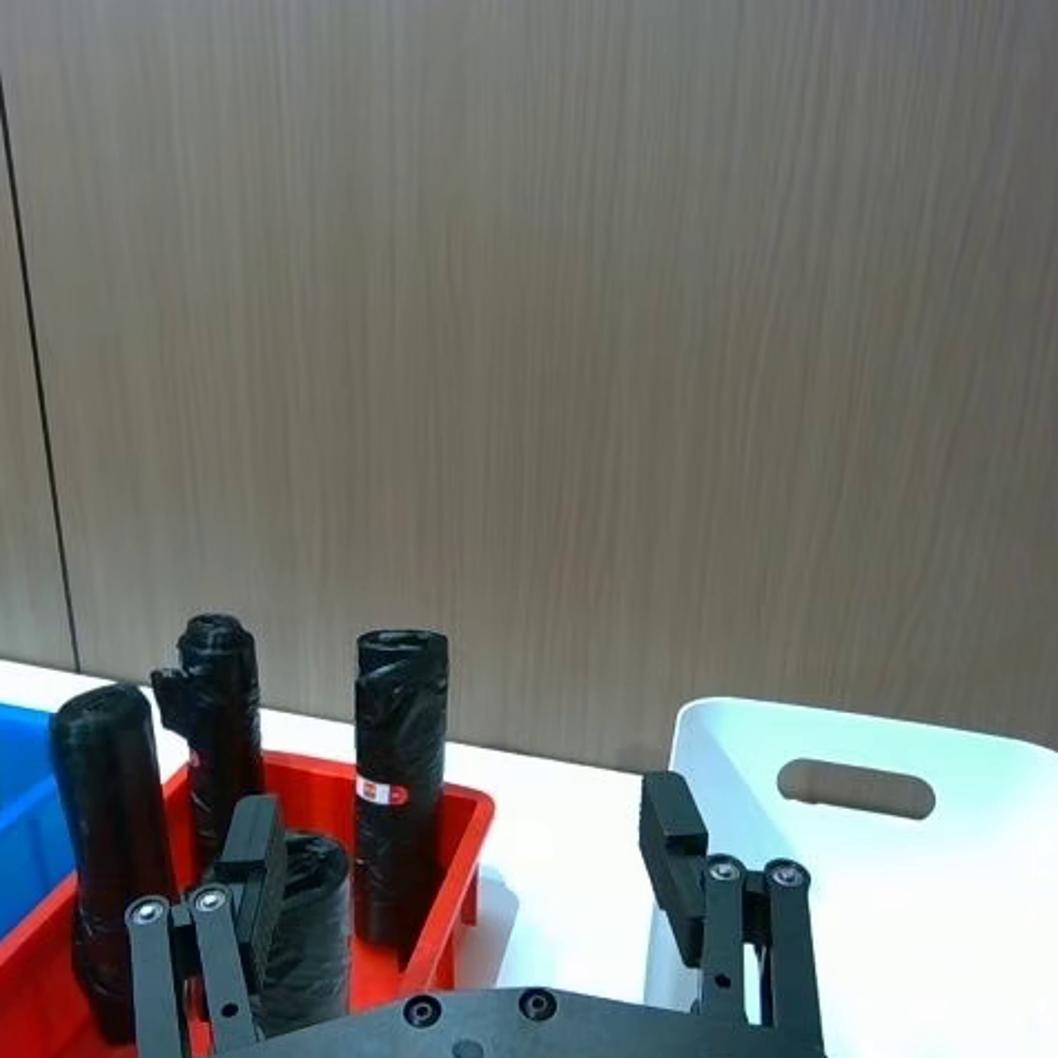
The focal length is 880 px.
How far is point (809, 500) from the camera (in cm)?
53.0
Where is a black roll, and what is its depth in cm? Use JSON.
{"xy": [101, 733], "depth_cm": 35.3}
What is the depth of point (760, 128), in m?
0.48
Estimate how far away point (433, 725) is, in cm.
42.9
